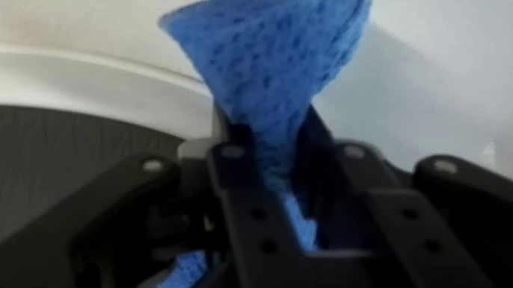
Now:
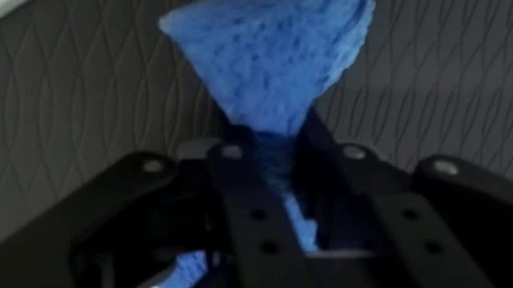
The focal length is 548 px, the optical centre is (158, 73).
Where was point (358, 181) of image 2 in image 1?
on the gripper
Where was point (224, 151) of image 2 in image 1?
on the gripper
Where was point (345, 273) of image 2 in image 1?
on the gripper
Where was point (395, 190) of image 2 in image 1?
on the gripper
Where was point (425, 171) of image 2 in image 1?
on the gripper
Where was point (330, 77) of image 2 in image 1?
moved
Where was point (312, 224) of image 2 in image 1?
on the gripper
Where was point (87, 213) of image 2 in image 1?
on the gripper
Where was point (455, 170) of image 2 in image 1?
on the gripper
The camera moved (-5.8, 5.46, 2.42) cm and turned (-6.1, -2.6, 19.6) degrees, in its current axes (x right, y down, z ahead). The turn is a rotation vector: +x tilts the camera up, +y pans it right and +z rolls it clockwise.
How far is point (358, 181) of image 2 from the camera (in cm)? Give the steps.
In image 1: it moves with the camera, so can't triangulate
Depth ≈ 11.4 cm
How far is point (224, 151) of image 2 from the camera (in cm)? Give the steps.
In image 1: it moves with the camera, so can't triangulate
Depth ≈ 12.9 cm
